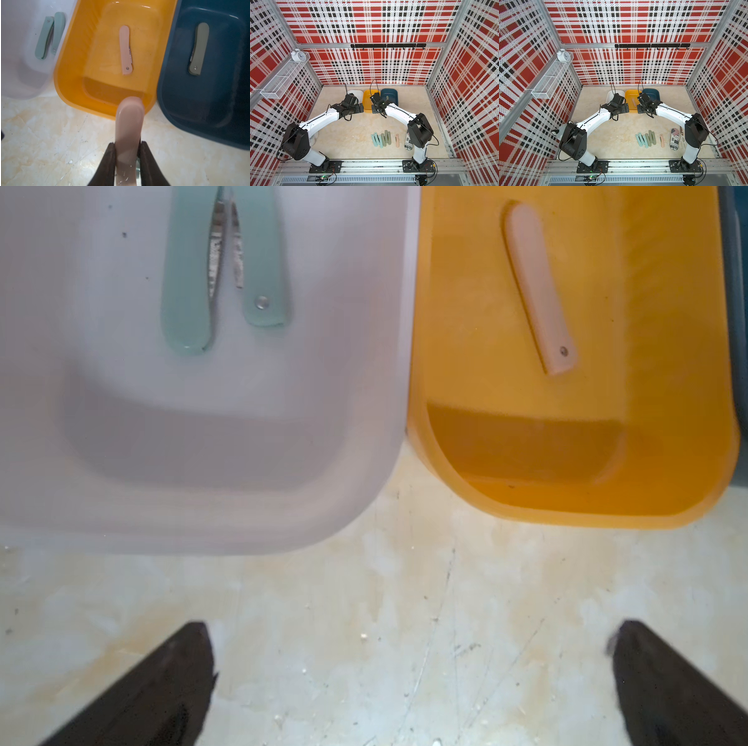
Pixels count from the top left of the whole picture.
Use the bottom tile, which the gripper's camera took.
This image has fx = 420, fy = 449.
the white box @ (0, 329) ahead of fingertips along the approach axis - 86 mm
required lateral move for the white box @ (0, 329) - Left
